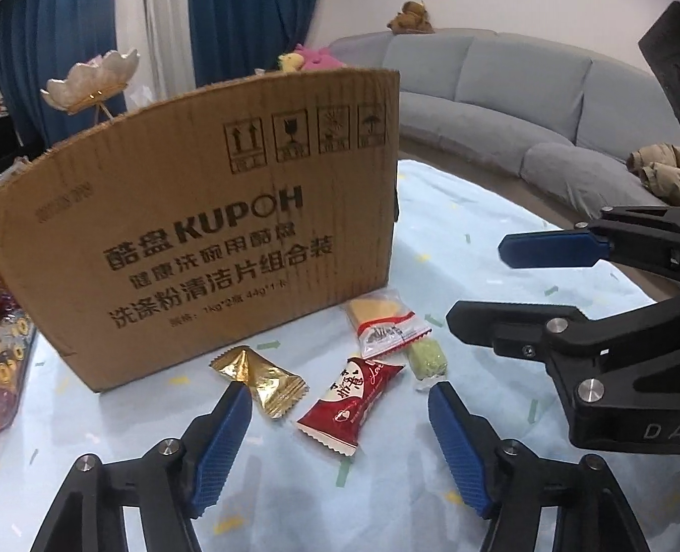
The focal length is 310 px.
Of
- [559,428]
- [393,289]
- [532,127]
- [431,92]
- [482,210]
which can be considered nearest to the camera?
[559,428]

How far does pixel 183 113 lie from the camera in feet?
0.338

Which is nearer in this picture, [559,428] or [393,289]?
[559,428]

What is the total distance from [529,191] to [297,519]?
37.77 inches

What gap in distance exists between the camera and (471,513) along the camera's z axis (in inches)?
4.02

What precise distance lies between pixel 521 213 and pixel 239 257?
316 mm

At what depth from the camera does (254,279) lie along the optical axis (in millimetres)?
170

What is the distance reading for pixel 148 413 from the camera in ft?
0.488

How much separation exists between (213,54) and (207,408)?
2731 millimetres

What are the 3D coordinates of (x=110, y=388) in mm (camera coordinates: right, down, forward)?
(-159, 73, 160)

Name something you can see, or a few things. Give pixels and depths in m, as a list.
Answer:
- open cardboard box (202, 225): 0.137 m
- red snack (349, 407): 0.137 m
- gold snack (263, 382): 0.159 m
- yellow wafer (384, 324): 0.187 m
- small green candy (427, 361): 0.166 m

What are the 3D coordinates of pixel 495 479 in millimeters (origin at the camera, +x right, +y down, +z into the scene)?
(42, 53, 62)

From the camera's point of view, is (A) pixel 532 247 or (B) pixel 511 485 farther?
(A) pixel 532 247

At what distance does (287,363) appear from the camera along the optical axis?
0.588ft

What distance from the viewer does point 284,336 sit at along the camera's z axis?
19.6cm

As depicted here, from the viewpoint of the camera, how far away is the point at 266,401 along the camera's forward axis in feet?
0.494

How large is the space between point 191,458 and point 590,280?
1.062 feet

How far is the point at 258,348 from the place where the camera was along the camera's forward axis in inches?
7.43
